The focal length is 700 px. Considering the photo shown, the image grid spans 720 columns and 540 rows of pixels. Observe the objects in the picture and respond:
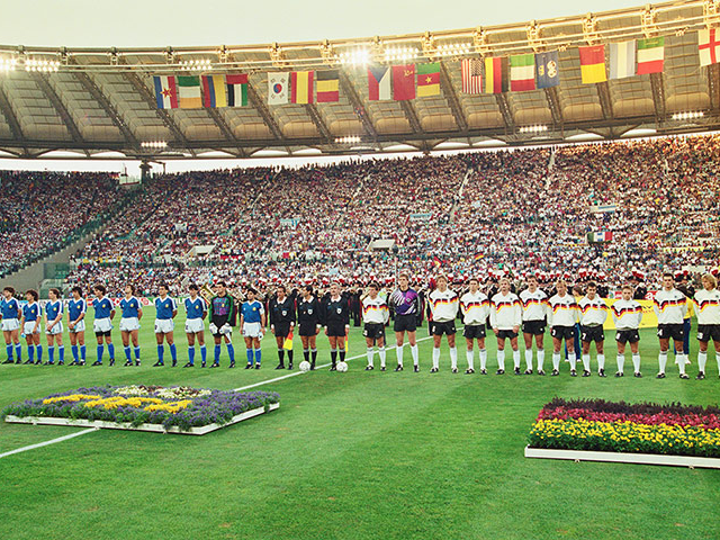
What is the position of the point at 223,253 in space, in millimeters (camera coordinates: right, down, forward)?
(-9973, -1190, 50741)

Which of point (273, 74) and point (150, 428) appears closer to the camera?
point (150, 428)

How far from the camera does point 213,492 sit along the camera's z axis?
7293mm

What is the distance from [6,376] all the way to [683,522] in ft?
50.3

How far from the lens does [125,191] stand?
61098mm

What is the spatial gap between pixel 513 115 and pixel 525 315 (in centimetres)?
3630

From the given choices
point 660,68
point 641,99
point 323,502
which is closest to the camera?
point 323,502

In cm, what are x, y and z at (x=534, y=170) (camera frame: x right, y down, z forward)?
(1308, -745, 5230)

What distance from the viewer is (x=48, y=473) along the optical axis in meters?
8.13

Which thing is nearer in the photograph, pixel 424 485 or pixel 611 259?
pixel 424 485

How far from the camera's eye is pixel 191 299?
17924 millimetres

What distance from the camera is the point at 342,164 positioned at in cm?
5986

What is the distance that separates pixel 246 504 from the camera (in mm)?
6883

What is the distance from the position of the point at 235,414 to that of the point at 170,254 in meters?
42.7

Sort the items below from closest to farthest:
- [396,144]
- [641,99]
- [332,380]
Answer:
[332,380] < [641,99] < [396,144]

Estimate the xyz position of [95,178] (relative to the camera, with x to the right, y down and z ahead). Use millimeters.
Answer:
(-23900, -8271, 62626)

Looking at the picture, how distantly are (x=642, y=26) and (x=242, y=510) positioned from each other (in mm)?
32371

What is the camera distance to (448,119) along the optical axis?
50.3 metres

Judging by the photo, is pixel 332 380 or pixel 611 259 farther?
pixel 611 259

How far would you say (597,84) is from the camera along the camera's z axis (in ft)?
144

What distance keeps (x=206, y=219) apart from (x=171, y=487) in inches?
1954

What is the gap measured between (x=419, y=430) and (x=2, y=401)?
831cm

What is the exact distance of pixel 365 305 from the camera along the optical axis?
1621 cm
